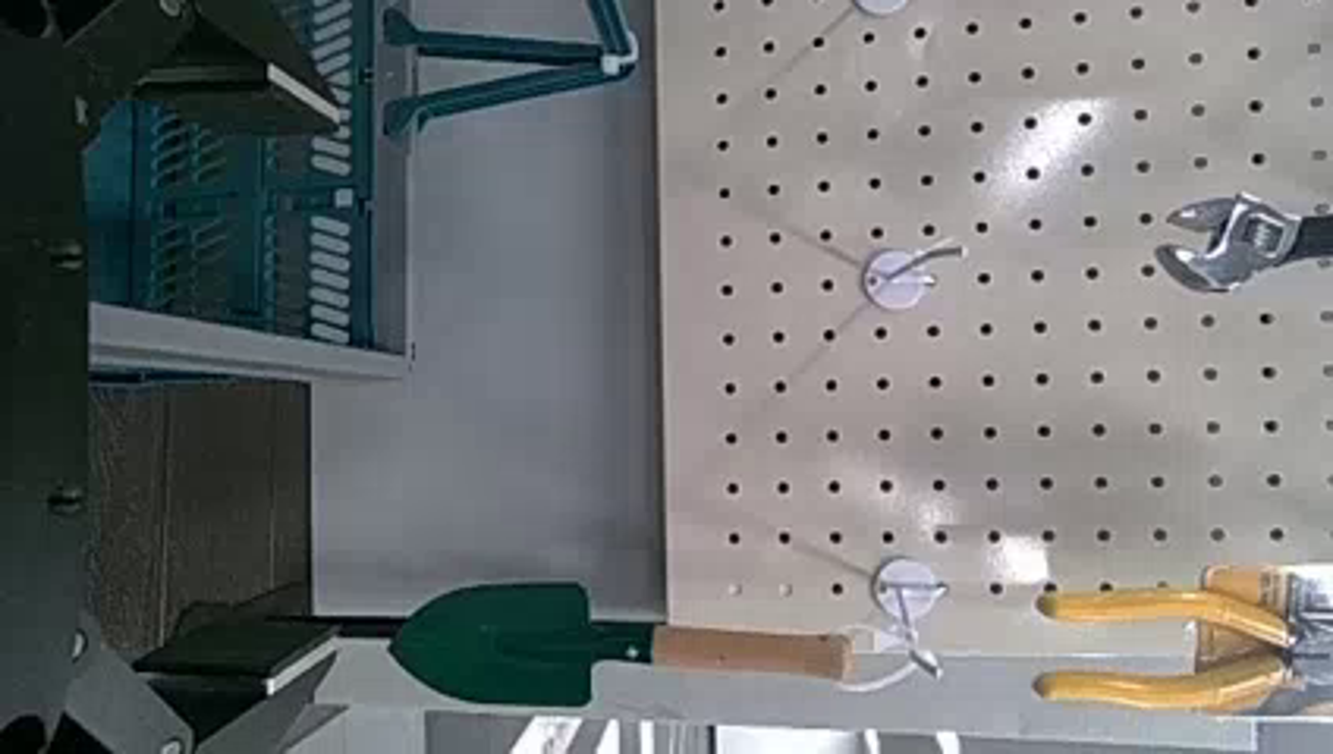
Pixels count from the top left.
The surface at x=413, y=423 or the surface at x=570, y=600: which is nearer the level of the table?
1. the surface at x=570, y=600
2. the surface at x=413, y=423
2
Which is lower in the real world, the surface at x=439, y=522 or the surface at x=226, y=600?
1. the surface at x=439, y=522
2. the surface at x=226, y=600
1
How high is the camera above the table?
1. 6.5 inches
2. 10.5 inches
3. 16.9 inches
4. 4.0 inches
3
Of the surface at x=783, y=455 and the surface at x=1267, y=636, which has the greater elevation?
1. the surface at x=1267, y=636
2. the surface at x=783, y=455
1
